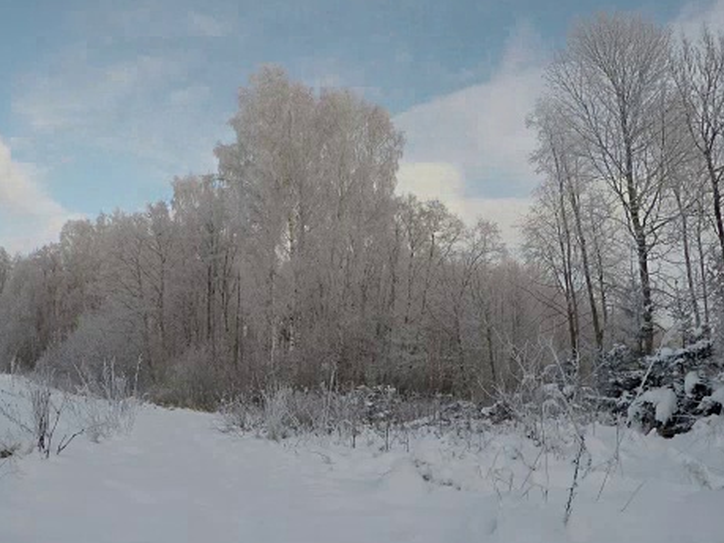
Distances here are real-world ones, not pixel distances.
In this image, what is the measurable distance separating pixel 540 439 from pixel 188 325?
75.0ft

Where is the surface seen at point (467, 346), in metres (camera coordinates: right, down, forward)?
(4.04, 2.90, 20.91)

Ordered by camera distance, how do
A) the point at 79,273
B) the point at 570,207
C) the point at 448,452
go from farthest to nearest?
the point at 79,273 → the point at 570,207 → the point at 448,452

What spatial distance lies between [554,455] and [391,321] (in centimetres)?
1495

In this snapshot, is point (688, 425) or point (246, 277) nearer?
point (688, 425)

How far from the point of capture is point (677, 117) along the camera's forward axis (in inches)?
529

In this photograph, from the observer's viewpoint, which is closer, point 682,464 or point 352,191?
point 682,464

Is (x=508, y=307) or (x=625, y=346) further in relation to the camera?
(x=508, y=307)

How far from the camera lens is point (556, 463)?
4.29 meters

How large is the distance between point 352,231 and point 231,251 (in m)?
8.05

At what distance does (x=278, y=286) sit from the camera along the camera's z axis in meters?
17.8

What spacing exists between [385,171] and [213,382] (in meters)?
11.6

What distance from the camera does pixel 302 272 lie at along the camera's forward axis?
17.7 m

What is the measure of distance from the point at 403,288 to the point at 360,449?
55.0ft

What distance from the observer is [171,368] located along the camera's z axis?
1844 cm

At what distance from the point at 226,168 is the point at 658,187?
47.7ft

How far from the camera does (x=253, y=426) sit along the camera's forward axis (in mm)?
8897

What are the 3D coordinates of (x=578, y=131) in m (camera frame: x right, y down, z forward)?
(5.63, -3.67, 14.44)

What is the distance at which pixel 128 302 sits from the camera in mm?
25140

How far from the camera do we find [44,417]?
3.76 meters

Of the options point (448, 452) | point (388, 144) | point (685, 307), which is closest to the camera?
point (448, 452)

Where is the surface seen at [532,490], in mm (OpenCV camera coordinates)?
(954, 1236, 3093)

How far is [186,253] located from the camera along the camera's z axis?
25.8 meters
